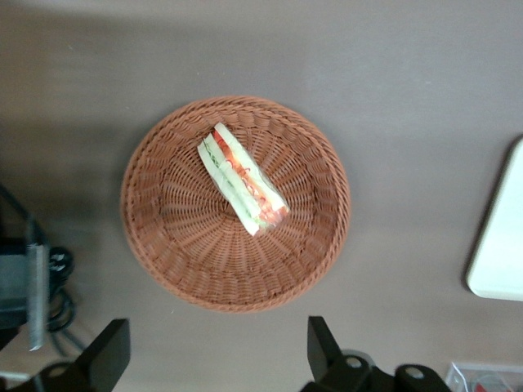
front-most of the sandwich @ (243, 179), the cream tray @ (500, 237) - the sandwich
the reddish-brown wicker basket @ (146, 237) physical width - 0.294 metres
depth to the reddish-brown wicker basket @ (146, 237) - 0.433 metres
